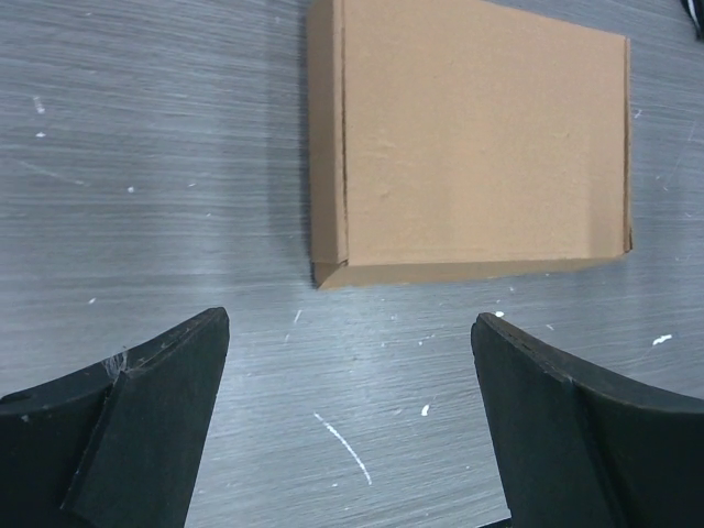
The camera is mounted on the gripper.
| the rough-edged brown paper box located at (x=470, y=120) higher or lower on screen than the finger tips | higher |
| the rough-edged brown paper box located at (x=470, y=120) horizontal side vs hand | right |
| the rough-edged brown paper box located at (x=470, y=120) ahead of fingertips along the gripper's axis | 182 millimeters |
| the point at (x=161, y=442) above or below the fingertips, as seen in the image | below |
